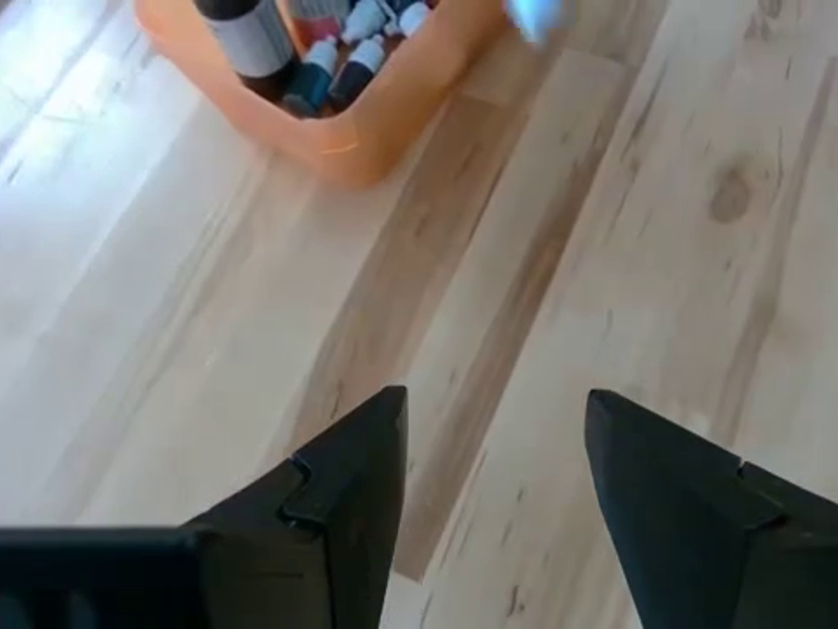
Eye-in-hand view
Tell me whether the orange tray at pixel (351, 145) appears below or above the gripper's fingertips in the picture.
above
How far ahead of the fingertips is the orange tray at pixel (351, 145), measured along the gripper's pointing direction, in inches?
6.3 inches
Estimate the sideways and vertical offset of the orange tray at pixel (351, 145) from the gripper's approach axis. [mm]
left by 56 millimetres; up by 43 millimetres
